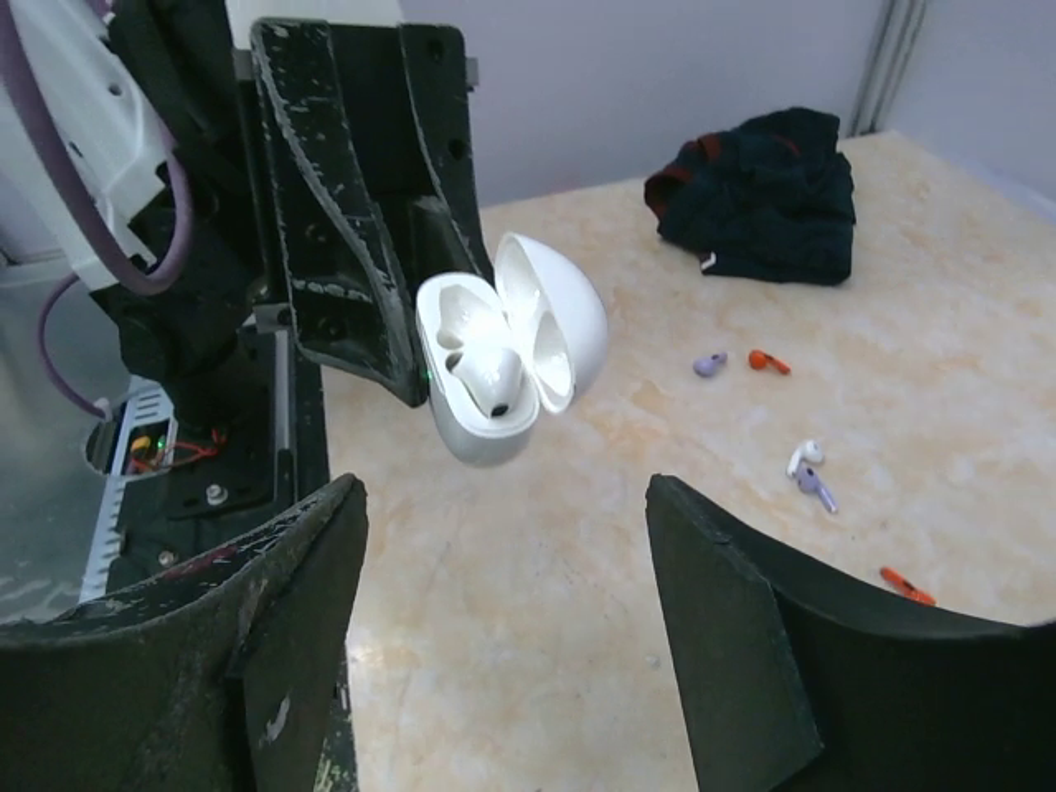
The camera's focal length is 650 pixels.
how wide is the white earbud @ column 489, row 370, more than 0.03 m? nope
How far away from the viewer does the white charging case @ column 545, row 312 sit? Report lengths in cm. 14.1 cm
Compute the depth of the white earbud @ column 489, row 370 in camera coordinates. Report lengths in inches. 5.5 in
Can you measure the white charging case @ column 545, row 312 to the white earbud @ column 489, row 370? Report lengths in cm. 1.8 cm
